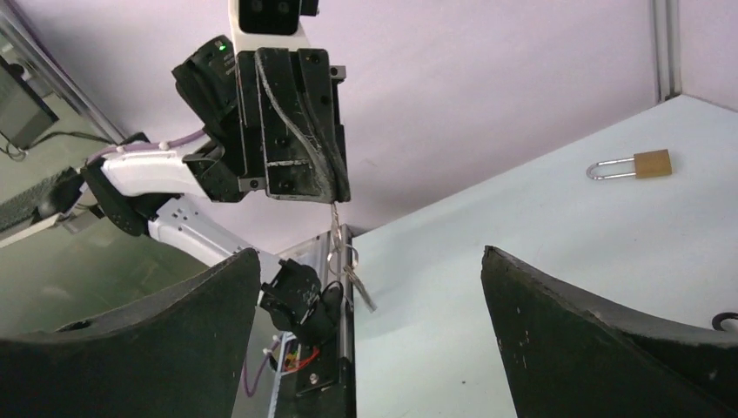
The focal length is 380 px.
Q1. Which one's further back, pixel (x=364, y=150) or pixel (x=178, y=240)?
A1. pixel (x=364, y=150)

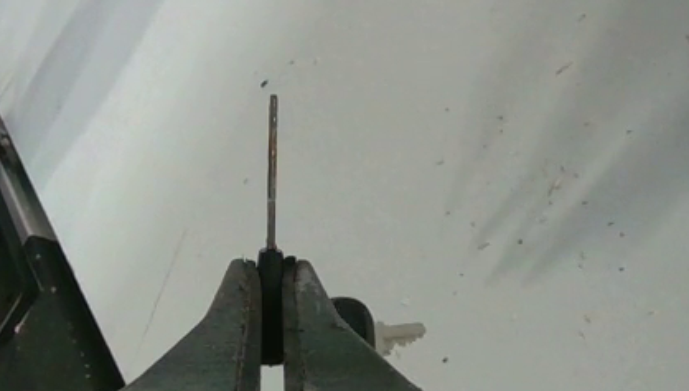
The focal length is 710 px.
Q2. Which one's further back, pixel (x=178, y=253) or pixel (x=317, y=383)?
A2. pixel (x=178, y=253)

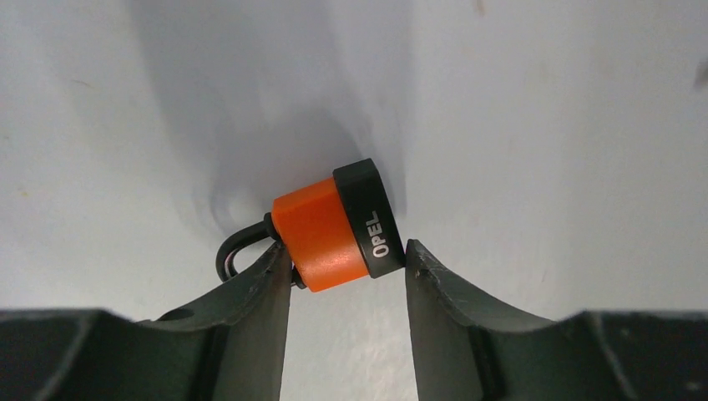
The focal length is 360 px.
Q3. Which one's further back, pixel (x=472, y=379) or pixel (x=173, y=157)?
A3. pixel (x=173, y=157)

